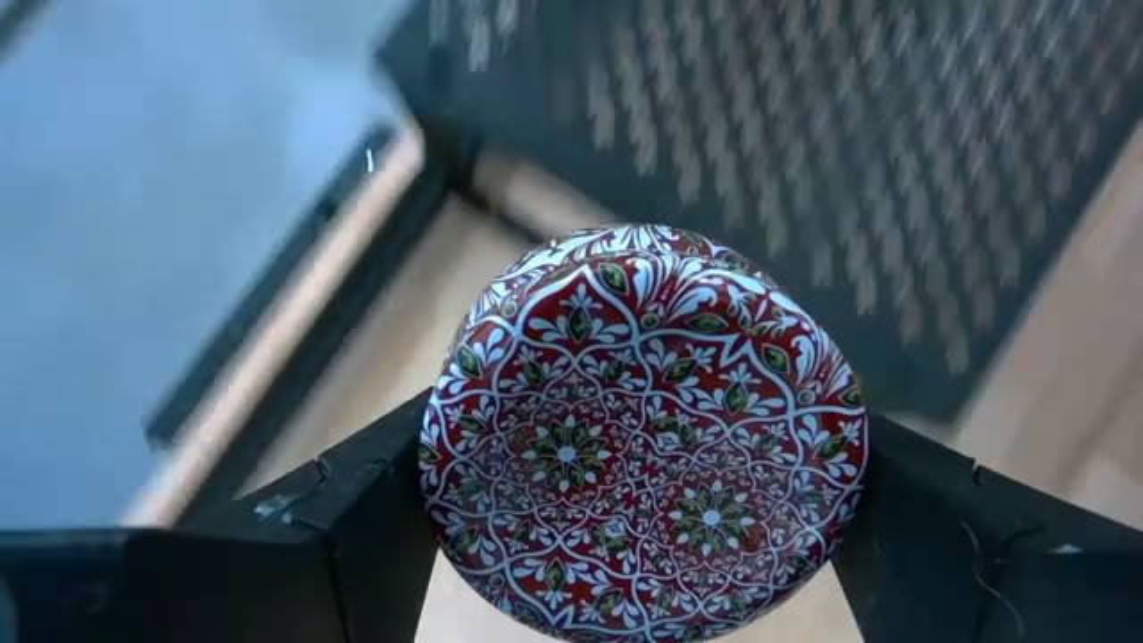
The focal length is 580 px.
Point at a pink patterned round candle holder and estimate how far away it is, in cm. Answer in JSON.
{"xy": [645, 443], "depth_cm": 8.1}
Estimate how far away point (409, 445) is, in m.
0.083
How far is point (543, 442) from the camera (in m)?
0.081
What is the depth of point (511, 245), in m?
0.278
